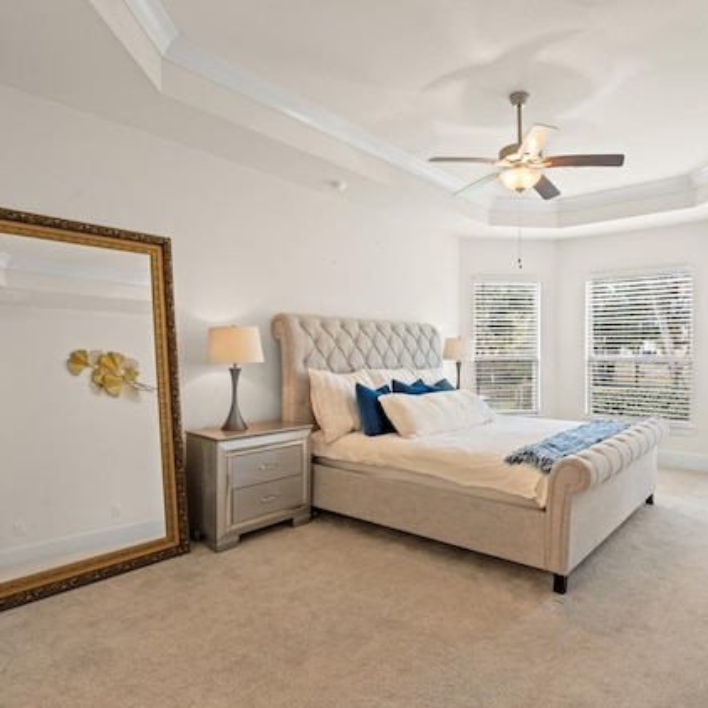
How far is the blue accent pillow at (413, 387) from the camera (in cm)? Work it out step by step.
Opposite edges: (391, 390), (435, 388)
True span: about 37.8 cm
Span in pixels = sqrt((435 - 391)^2 + (390 - 388)^2) = 44 px
Focal length: about 510 px
Depth = focal length * true span / span in pixels = 510 * 37.8 / 44 = 438.1 cm
